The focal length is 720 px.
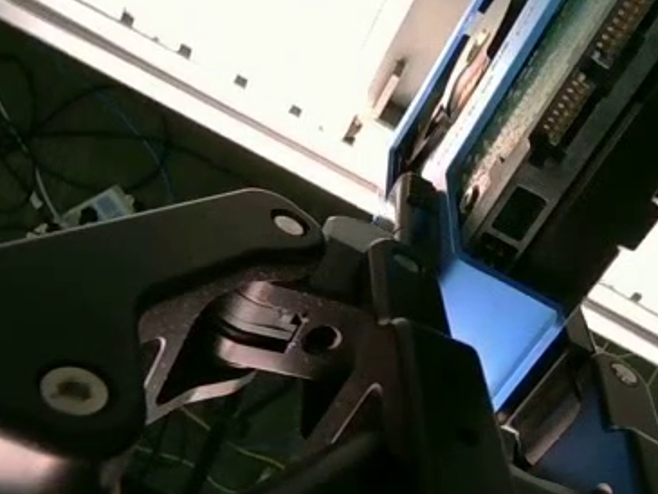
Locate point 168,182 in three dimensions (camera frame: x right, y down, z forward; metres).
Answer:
(-0.306, -0.121, 1.441)

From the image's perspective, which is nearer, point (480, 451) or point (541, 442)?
point (480, 451)

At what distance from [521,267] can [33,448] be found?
0.092m

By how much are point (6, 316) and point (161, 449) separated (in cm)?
173.3

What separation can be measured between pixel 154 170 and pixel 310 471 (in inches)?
55.42

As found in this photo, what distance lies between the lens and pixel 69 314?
80 mm

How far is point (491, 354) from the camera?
134 millimetres

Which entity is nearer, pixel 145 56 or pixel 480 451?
pixel 480 451

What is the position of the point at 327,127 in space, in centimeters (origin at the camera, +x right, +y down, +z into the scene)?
(0.0, -8.0, 48.9)

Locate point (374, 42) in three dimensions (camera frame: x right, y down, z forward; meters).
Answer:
(0.030, -0.129, 0.462)

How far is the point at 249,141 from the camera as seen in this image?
501 mm

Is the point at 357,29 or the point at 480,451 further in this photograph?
the point at 357,29

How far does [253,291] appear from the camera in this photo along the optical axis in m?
0.108

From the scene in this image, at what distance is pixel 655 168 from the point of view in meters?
0.119

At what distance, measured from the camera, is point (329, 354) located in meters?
0.115

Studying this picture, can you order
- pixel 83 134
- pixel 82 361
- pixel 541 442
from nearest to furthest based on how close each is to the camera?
pixel 82 361, pixel 541 442, pixel 83 134

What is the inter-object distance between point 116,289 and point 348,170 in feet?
1.374

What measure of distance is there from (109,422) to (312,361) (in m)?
0.047

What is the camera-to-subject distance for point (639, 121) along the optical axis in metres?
0.117

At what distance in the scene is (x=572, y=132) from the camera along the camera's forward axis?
123 millimetres

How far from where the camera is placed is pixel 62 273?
0.279ft

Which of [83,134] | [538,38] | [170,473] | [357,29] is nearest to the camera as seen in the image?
[538,38]

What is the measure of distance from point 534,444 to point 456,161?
2.75 inches
